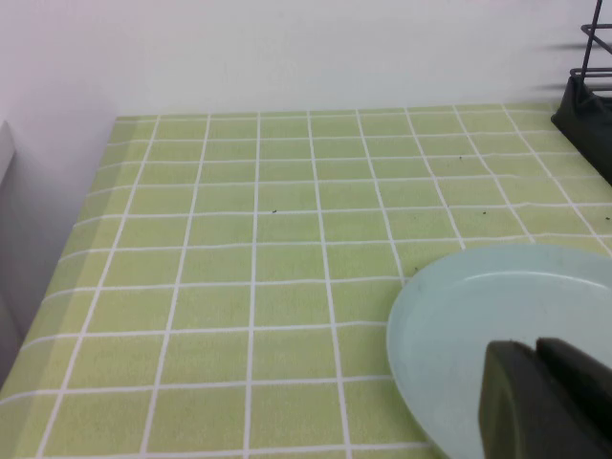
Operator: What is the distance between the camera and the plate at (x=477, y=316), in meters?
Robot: about 0.347 m
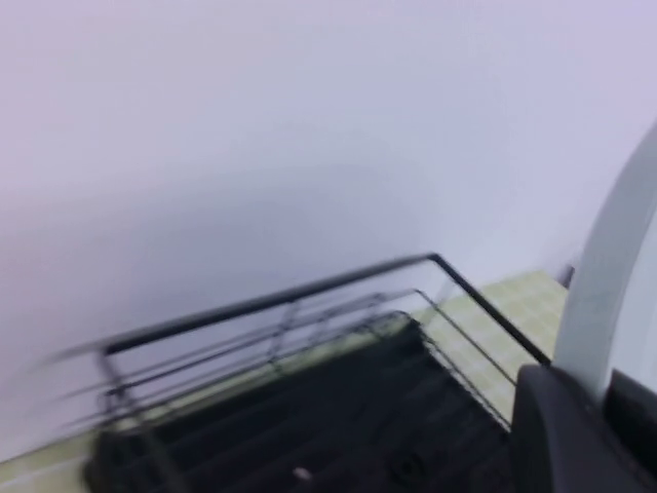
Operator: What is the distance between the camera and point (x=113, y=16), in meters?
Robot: about 0.327 m
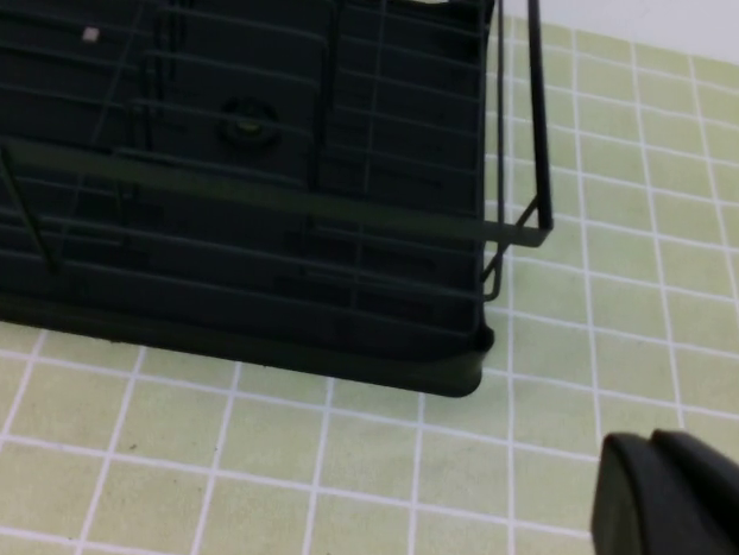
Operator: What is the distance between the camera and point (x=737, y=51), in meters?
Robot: about 0.576 m
